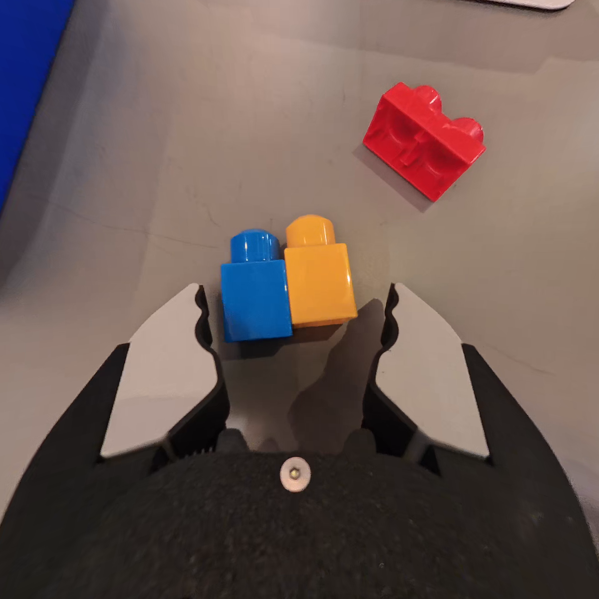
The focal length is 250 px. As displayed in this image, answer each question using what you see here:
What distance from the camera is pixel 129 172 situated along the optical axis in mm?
162

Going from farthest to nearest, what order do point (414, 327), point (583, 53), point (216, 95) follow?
point (583, 53) > point (216, 95) > point (414, 327)

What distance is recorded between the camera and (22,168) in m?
0.160

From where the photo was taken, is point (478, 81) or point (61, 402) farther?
point (478, 81)

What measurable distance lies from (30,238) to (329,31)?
0.253 metres

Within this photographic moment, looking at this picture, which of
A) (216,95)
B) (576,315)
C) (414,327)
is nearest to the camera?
(414,327)

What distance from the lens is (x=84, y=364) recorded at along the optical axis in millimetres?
139

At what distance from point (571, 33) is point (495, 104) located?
0.333ft

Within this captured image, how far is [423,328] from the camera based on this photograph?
3.60 inches

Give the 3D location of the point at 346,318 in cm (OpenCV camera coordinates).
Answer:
(2.2, 0.9, 11.9)

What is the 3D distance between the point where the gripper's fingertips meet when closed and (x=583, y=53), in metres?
0.294

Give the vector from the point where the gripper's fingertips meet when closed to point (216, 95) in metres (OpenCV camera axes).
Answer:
(-0.057, -0.133, 0.033)

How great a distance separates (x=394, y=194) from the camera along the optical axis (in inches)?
6.57

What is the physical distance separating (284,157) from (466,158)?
4.23 inches

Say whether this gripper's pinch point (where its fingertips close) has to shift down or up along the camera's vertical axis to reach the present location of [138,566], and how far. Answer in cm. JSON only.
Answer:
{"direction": "down", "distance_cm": 5.1}

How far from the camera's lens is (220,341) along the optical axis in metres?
0.145

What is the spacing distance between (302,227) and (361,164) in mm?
80

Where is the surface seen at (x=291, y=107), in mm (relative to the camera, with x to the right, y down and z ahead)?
(-6, -135, 177)

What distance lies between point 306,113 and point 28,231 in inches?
7.60

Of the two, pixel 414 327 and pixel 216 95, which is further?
pixel 216 95

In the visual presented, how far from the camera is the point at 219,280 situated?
15.1 centimetres

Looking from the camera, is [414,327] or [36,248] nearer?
[414,327]

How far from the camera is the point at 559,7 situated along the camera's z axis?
0.656 feet

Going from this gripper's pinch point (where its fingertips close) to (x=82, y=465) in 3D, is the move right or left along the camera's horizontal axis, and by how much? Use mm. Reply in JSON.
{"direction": "left", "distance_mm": 45}

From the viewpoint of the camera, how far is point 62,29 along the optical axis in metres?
0.178

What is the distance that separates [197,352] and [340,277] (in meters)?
0.071

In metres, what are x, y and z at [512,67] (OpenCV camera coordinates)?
(0.162, -0.177, 0.191)
